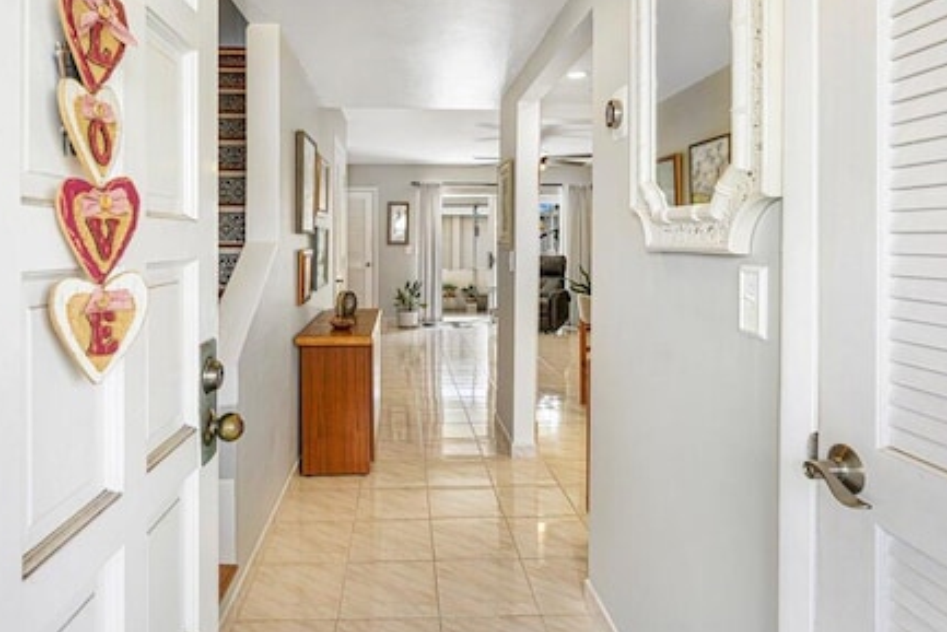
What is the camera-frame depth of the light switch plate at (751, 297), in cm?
119.0
